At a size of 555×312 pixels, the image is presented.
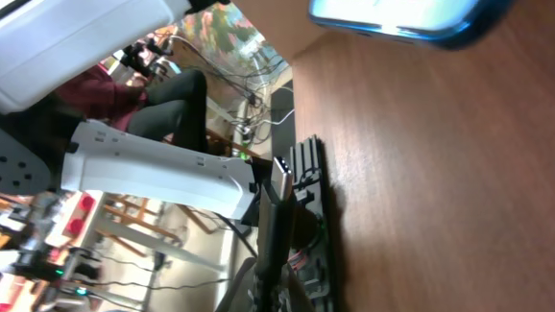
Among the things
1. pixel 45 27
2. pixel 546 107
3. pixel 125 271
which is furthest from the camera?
pixel 125 271

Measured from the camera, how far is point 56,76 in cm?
24.3

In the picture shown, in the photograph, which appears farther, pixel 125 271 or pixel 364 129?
pixel 125 271

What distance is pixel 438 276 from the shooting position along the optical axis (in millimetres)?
358

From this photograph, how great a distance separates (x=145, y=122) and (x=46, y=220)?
0.838 m

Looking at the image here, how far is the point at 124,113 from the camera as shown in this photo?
1.668 metres

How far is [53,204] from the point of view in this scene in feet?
6.121

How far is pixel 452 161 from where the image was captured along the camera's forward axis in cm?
42.0

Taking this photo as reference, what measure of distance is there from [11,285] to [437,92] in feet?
7.477

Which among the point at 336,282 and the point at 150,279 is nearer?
the point at 336,282

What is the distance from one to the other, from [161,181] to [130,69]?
216.7cm

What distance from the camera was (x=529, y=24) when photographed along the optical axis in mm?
454

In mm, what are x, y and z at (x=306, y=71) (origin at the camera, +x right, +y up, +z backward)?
(76, 219, -815)

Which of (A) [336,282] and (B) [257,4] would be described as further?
(B) [257,4]

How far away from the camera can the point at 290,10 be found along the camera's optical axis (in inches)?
31.45

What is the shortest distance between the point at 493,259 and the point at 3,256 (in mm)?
1665

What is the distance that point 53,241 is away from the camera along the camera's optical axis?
4.447 feet

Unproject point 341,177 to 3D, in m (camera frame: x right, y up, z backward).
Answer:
(0.110, -0.037, -0.539)

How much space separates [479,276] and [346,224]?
0.187 metres

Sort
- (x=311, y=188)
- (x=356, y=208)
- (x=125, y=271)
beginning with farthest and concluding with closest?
1. (x=125, y=271)
2. (x=311, y=188)
3. (x=356, y=208)

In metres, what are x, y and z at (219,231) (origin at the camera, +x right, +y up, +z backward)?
(-0.427, -0.559, -2.280)

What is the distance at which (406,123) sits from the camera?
507 mm

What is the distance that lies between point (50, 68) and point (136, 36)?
0.072 m
